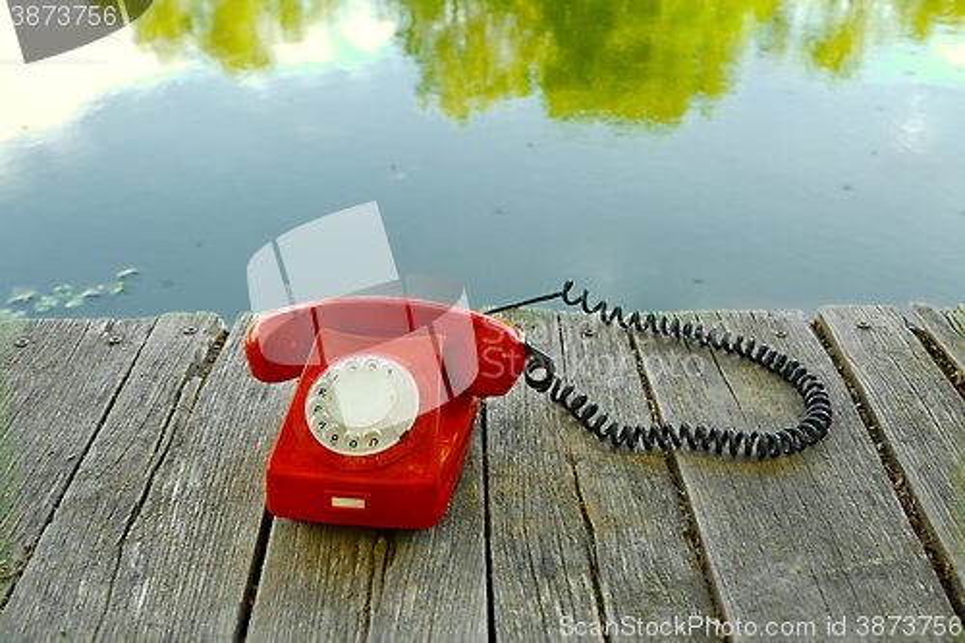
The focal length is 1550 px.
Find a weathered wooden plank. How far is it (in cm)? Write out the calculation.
Position in the image: (790, 503)
Edge pixels: (705, 317), (875, 638)
Apparent size = √((875 - 705)² + (638 - 317)²) = 363 px
Actual size ≈ 27.6 cm
Distance from the camera = focal length × actual size / apparent size = 1550 × 27.6 / 363 = 117.9 cm
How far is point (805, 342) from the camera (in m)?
1.425
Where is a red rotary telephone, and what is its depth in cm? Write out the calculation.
Position in the image: (377, 404)
Edge pixels: (267, 493), (491, 317)
Apparent size = √((491 - 267)² + (493 - 317)²) = 285 px
Actual size ≈ 21.5 cm
Distance from the camera = focal length × actual size / apparent size = 1550 × 21.5 / 285 = 116.9 cm
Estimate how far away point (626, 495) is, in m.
1.205
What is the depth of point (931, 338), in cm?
143.7
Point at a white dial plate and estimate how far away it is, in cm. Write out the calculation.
Position in the image: (361, 404)
Edge pixels: (309, 423), (417, 387)
Apparent size = √((417 - 309)² + (423 - 387)²) = 114 px
Actual size ≈ 8.6 cm
Distance from the camera = focal length × actual size / apparent size = 1550 × 8.6 / 114 = 116.9 cm
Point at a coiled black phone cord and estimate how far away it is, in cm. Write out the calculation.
Position in the image: (684, 431)
Edge pixels: (487, 311), (830, 423)
Apparent size = √((830 - 487)² + (423 - 311)²) = 361 px
Actual size ≈ 29.8 cm
Distance from the camera = focal length × actual size / apparent size = 1550 × 29.8 / 361 = 128.0 cm
